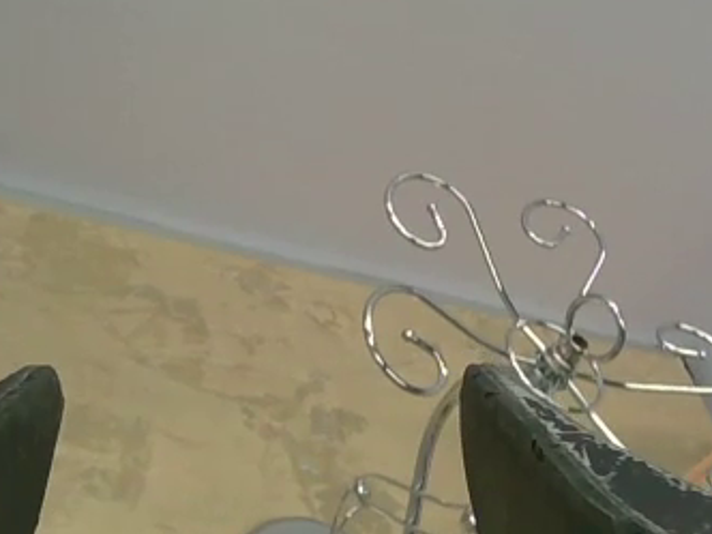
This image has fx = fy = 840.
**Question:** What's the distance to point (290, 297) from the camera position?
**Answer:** About 33.9 in.

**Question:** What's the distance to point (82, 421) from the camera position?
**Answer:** About 25.7 in.

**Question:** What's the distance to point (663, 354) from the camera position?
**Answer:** About 44.5 in.

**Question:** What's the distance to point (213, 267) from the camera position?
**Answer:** About 33.0 in.

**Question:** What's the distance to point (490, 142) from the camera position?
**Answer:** About 33.7 in.

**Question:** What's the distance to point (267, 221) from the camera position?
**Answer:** About 35.0 in.

